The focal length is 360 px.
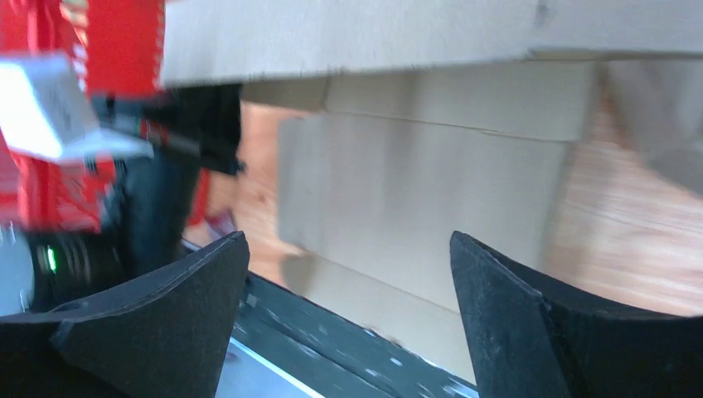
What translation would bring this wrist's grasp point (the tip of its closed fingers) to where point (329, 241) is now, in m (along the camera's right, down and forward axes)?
(-0.017, 0.039, 0.303)

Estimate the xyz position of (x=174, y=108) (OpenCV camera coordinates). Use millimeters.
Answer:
(-121, -62, 248)

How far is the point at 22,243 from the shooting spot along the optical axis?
17.8 centimetres

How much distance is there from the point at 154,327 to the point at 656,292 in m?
0.35

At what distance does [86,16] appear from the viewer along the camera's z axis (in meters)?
0.36

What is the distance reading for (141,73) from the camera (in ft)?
1.41

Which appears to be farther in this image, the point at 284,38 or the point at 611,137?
the point at 611,137

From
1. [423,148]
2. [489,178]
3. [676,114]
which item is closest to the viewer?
[676,114]

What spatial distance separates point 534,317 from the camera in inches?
3.10

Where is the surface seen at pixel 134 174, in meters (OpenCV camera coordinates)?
(-0.144, -0.015, 0.238)

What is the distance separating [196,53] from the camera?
0.784 feet

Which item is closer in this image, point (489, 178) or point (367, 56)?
point (367, 56)

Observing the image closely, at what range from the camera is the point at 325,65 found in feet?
0.57

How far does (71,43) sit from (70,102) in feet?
0.81

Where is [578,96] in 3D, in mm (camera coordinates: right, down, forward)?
(192, -84, 294)

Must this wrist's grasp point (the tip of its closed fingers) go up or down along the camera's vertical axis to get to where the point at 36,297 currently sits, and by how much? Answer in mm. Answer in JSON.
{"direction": "down", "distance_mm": 33}

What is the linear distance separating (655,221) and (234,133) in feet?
1.13

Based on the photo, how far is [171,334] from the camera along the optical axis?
8.6 centimetres

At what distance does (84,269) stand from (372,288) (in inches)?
11.53

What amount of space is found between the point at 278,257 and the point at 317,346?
13.1cm

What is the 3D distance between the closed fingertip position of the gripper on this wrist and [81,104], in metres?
0.16

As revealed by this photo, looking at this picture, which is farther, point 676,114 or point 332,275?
point 332,275

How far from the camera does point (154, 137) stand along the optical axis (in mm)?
231

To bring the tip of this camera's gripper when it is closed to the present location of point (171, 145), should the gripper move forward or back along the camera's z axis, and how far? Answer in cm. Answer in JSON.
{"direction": "forward", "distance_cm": 9.3}

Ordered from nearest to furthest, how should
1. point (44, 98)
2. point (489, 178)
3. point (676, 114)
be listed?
point (44, 98) < point (676, 114) < point (489, 178)

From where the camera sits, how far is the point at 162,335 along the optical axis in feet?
0.27
